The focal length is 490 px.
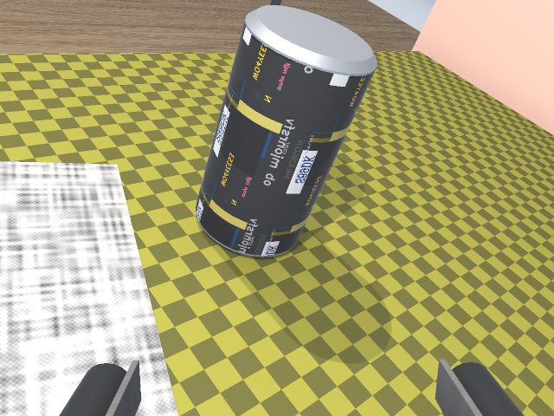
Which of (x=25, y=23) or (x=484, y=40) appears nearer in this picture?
(x=484, y=40)

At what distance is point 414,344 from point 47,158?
0.236 meters

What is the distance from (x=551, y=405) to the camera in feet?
0.852

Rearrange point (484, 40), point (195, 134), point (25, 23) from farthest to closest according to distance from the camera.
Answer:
point (25, 23)
point (484, 40)
point (195, 134)

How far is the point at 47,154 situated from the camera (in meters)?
0.292

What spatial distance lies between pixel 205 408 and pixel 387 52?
0.588m

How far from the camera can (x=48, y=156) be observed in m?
0.291

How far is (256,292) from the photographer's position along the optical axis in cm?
25.8

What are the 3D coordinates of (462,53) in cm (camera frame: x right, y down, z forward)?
(26.2, -21.8, 68.2)

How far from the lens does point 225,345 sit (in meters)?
0.227

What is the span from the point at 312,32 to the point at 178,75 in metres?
0.225

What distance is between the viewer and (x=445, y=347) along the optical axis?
10.59 inches

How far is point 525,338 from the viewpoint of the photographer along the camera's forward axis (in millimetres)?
296

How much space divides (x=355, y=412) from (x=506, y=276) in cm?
18.1

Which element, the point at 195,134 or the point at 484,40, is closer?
the point at 195,134

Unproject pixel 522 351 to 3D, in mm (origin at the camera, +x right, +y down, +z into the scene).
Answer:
(145, 85, 286)

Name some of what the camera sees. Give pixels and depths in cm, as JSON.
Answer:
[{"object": "can", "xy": [280, 127], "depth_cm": 22.3}]

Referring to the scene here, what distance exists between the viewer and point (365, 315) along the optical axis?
0.882 feet
